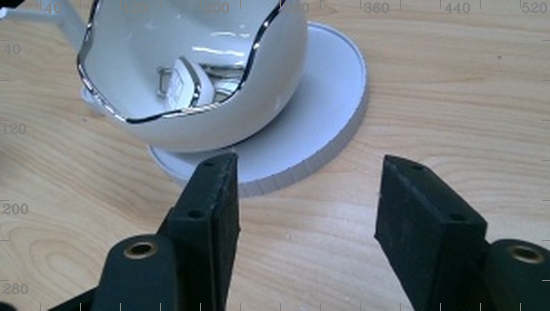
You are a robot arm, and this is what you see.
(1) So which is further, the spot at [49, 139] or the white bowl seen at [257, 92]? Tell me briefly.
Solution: the spot at [49, 139]
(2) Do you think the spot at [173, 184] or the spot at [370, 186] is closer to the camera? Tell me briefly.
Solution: The spot at [370, 186] is nearer.
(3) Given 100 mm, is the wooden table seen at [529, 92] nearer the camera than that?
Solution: No.
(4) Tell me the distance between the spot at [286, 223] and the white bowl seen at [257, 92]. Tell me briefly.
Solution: 77 mm or so.
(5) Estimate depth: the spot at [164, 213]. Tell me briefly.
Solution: The spot at [164, 213] sits about 257 mm away.
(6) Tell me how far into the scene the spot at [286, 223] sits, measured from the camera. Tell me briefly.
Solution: Approximately 227 mm.
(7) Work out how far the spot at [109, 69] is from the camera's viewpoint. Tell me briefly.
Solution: The camera is 255 mm from the spot at [109, 69].
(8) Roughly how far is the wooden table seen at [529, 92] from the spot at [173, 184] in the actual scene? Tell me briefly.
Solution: Looks like 236 mm.
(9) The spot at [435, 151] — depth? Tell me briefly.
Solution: That's 230 mm.
